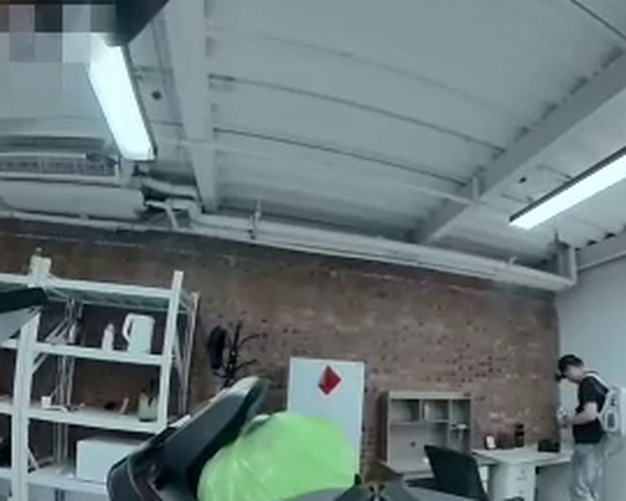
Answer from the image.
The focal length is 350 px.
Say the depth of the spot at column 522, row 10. Around 1359 mm.
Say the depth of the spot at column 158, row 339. Around 2723 mm.
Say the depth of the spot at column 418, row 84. Around 1921 mm.
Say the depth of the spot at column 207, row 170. Around 2631 mm.
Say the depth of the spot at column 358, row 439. Around 2322 mm.
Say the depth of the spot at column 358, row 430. Around 2346 mm.
